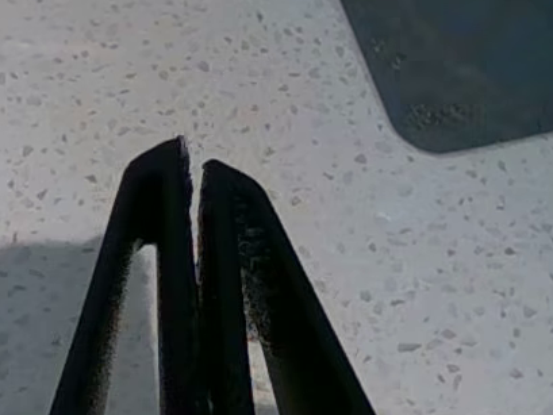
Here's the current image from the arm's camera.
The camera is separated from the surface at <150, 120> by 29.1 cm.
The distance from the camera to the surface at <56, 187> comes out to 27.4 cm.
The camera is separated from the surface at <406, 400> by 27.1 cm.
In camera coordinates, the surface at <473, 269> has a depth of 29.3 cm.
